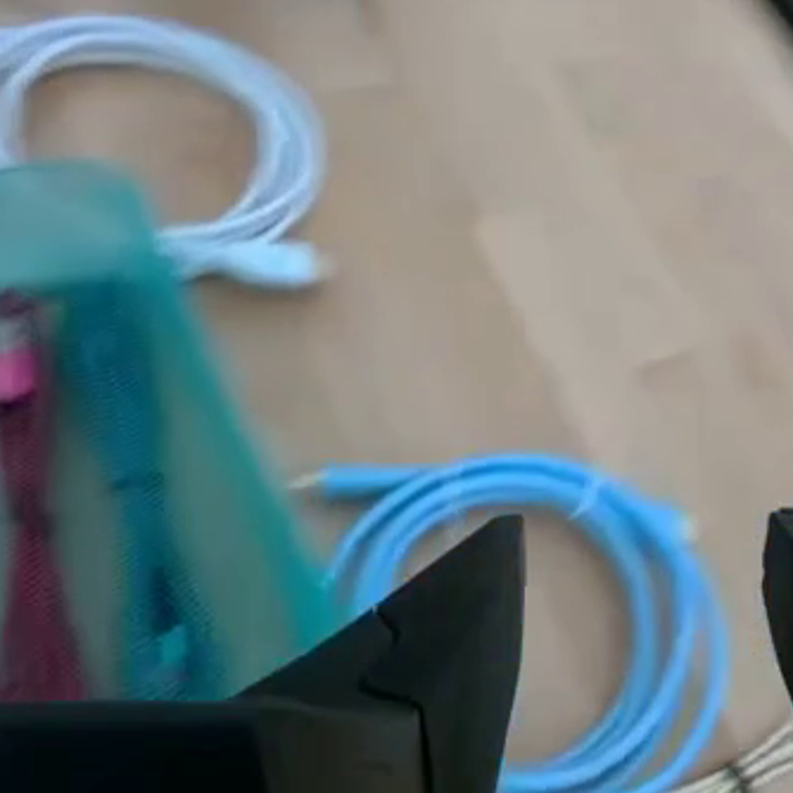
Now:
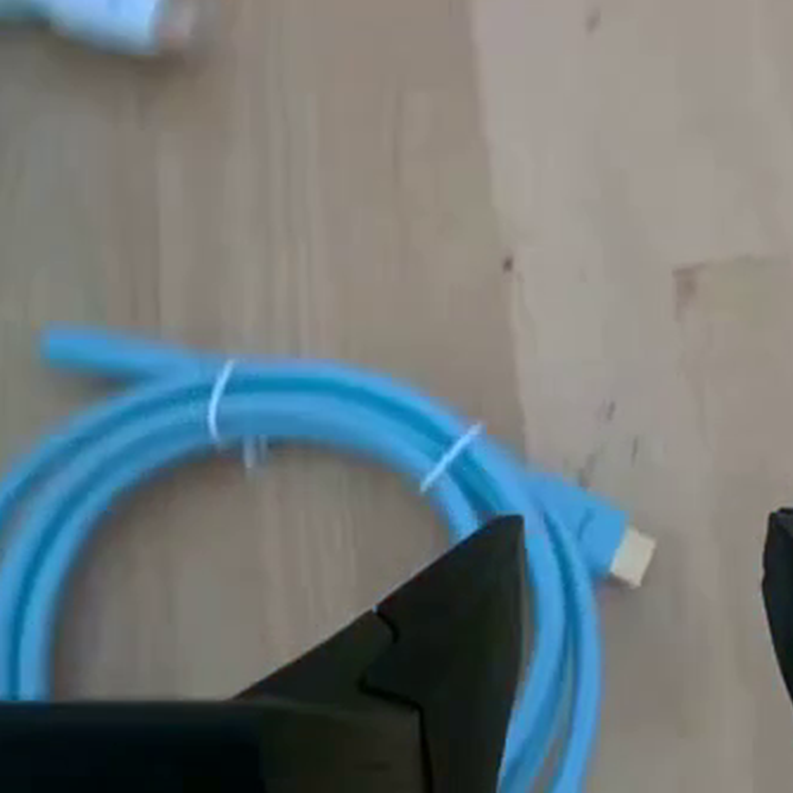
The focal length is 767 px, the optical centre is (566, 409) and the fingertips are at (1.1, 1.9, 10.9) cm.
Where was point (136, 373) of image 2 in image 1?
[385, 487]
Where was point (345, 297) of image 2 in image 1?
[470, 420]
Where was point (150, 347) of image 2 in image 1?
[386, 469]
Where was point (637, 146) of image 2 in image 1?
[595, 296]
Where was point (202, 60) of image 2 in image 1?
[328, 287]
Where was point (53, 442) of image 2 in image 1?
[348, 544]
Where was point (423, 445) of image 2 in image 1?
[572, 490]
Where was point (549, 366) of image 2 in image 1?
[603, 439]
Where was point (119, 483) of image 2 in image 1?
[398, 556]
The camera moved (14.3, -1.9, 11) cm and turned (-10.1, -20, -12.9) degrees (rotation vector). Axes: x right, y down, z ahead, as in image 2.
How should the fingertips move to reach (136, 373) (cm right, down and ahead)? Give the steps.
In image 1: (385, 487)
Lens distortion: small
Corrected for the turn = (385, 487) rotated by (10.1, 20, 12.9) degrees = (658, 339)
Parallax in x = 658 - 136 = 522 px
Pixels from centre = 658 - 566 = 92 px
Depth = (focal length * move right - pixels from centre * move ahead) / parallax = (767 * 14.3 - 92 * 11) / 522 = (10968.1 - 1012) / 522 = 9956.1 / 522 = 19.1 cm
Right of the camera = (x - centre x) * depth / focal length = (136 - 566) * 19.1 / 767 = -10.7 cm
Down from the camera = (y - centre y) * depth / focal length = (373 - 409) * 19.1 / 767 = -0.9 cm
Offset = (right, down, depth) - fingertips = (-10.7, -0.9, 19.1) - (1.1, 1.9, 10.9) = (-11.8, -2.8, 8.2) cm
Would closing now pinch that exact spot? no
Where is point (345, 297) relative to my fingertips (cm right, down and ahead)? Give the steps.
In image 1: (470, 420)
Lens distortion: small
Corrected for the turn = (470, 420) rotated by (10.1, 20, 12.9) degrees = (756, 291)
Parallax in x = 756 - 345 = 411 px
Pixels from centre = 756 - 566 = 190 px
Depth = (focal length * move right - pixels from centre * move ahead) / parallax = (767 * 14.3 - 190 * 11) / 411 = (10968.1 - 2090) / 411 = 8878.1 / 411 = 21.6 cm
Right of the camera = (x - centre x) * depth / focal length = (345 - 566) * 21.6 / 767 = -6.2 cm
Down from the camera = (y - centre y) * depth / focal length = (297 - 409) * 21.6 / 767 = -3.2 cm
Offset = (right, down, depth) - fingertips = (-6.2, -3.2, 21.6) - (1.1, 1.9, 10.9) = (-7.3, -5.1, 10.7) cm
Would closing now pinch that exact spot? no
